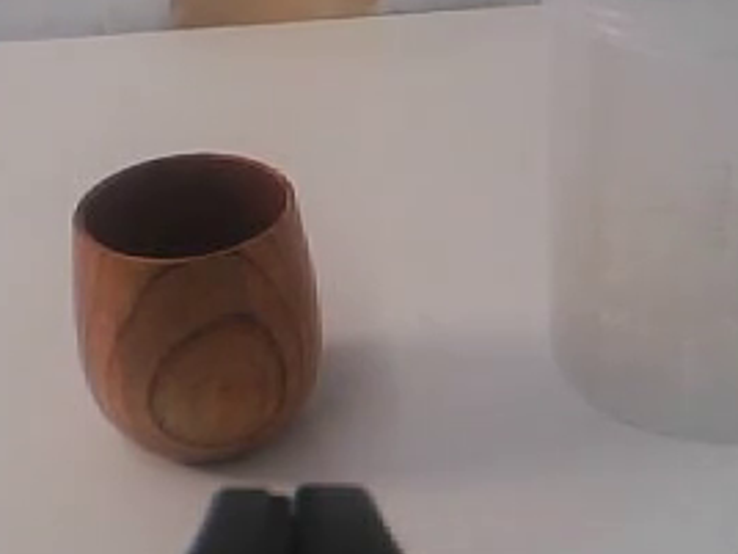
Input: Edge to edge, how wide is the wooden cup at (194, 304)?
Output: 7.0 cm
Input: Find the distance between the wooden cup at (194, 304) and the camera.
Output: 37.3 cm
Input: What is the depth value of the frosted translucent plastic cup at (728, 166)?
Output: 35.9 cm
